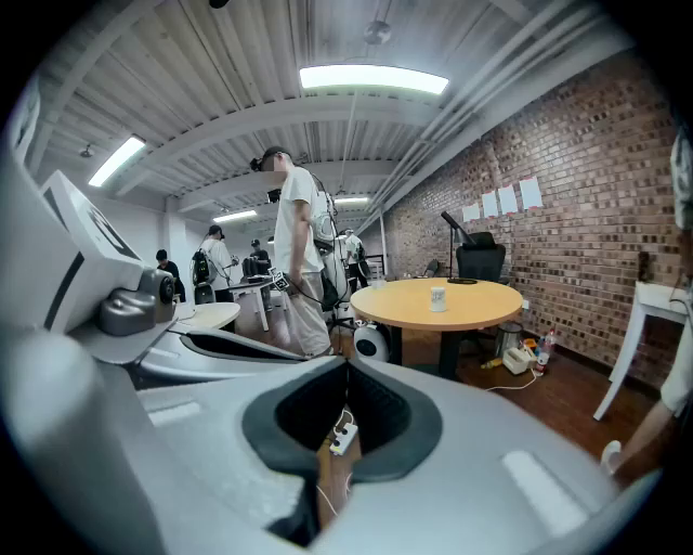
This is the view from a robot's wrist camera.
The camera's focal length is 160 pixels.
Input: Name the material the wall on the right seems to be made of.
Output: Brick
Input: Give the 3D distance separating the spot at (225, 178) and the spot at (242, 170). Reply in plain English.
Output: 0.48 m or so.
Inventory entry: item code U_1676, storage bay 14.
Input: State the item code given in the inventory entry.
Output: U_1676
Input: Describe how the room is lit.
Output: Brightly, by ceiling light panels
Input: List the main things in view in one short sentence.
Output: There are several people, a round table with a cup on it, a black office chair, papers on a wall, a white stool and grey gripper jaws.
